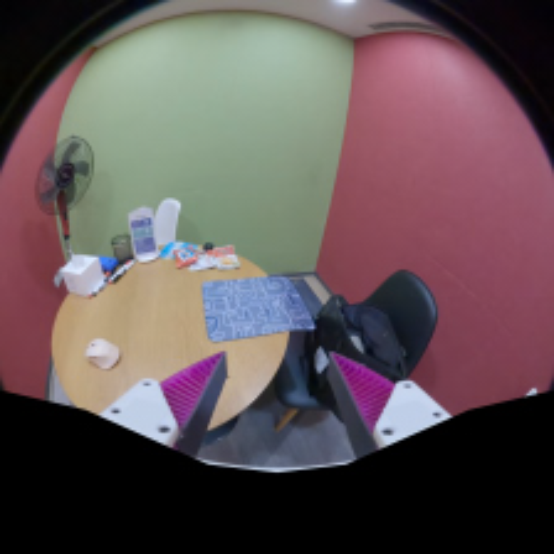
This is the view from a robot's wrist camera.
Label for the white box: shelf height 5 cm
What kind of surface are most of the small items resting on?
They are resting on a light wooden tabletop.
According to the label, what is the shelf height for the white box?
The shelf height is 5 cm.
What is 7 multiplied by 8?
Fifty-six
Distance of the white jug at column 169, row 228 from camera < 160 cm?
Yes.
Camera distance of the black chair at column 414, row 305 (centimetres)? A rough figure will do. Number only.
70
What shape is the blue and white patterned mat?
The patterned mat is rectangular.
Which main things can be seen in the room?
A table, a fan, a patterned mat, a black chair, a white box and snack packets
